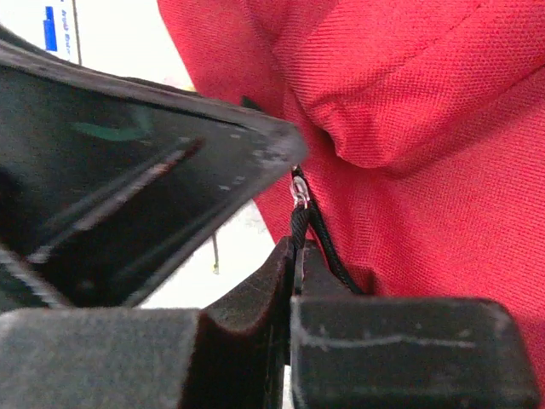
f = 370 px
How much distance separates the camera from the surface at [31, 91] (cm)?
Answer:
9 cm.
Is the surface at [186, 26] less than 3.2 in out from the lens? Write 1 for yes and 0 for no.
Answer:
0
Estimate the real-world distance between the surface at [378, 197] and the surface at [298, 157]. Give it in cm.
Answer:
4 cm.
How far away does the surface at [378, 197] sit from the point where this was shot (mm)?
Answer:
143 mm.
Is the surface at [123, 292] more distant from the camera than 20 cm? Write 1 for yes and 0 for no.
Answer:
0
